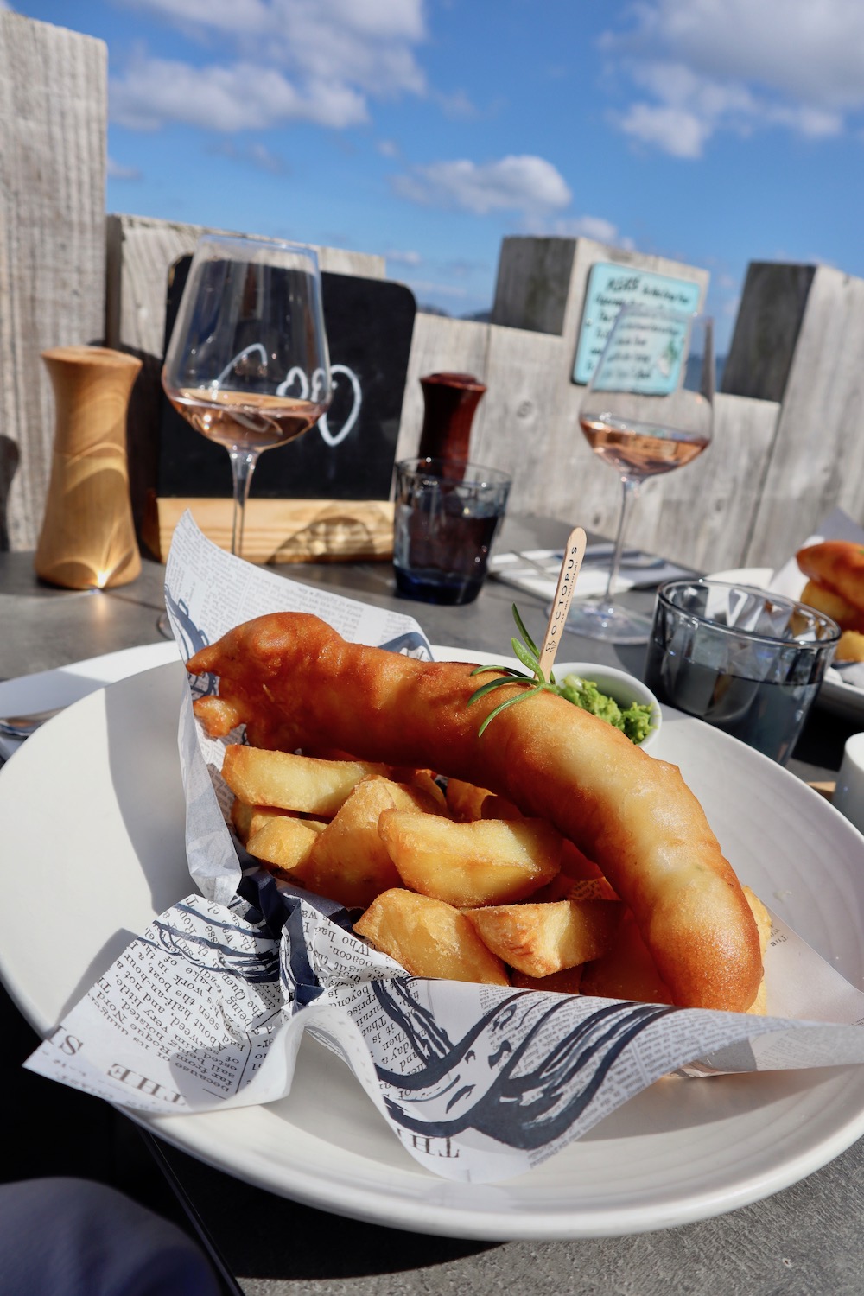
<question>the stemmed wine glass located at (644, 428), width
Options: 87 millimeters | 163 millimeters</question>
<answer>87 millimeters</answer>
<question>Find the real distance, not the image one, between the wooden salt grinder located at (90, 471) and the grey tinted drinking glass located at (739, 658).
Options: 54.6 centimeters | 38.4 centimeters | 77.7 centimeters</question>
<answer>38.4 centimeters</answer>
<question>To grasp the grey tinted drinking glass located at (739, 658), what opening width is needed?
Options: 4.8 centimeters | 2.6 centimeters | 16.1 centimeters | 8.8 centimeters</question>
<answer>8.8 centimeters</answer>
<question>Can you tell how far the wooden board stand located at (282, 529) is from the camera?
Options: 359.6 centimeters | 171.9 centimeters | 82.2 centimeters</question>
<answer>82.2 centimeters</answer>
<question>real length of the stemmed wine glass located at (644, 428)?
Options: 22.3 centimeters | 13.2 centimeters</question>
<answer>22.3 centimeters</answer>
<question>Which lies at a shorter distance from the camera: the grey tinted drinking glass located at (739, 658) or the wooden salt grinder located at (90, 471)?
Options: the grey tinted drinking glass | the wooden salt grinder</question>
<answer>the grey tinted drinking glass</answer>
